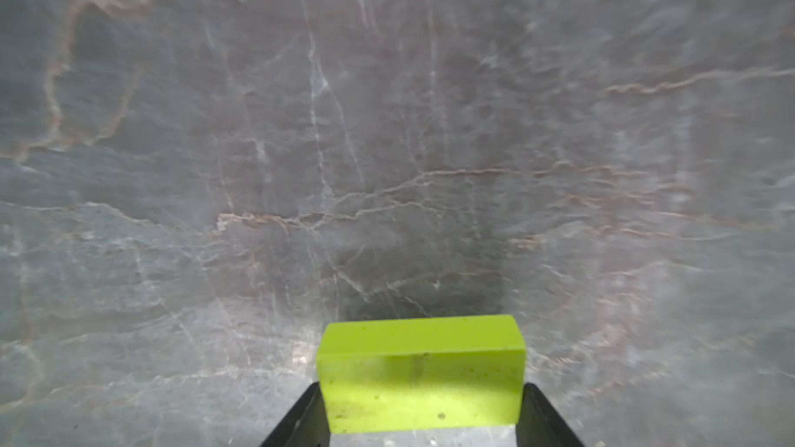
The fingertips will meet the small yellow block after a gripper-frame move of 0.1 cm to the right, 1.4 cm up and 0.1 cm back.
